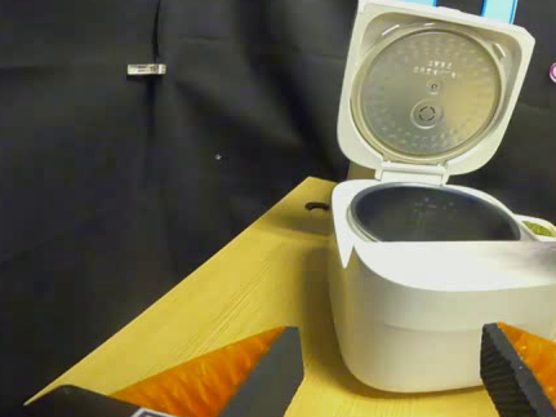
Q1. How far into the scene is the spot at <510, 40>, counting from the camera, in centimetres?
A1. Approximately 41.2 centimetres.

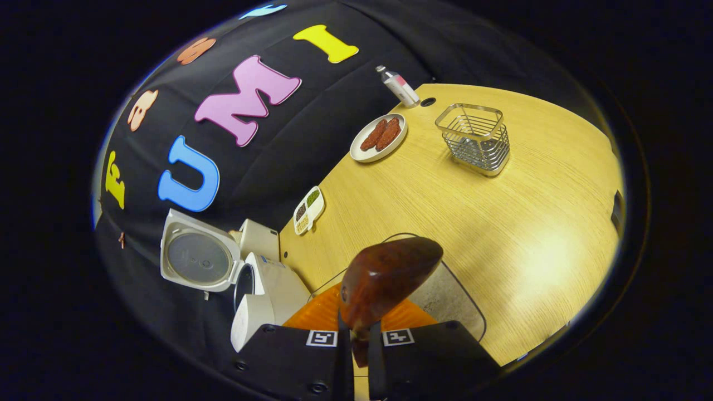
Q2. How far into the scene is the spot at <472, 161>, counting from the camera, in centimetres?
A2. Approximately 24.0 centimetres.

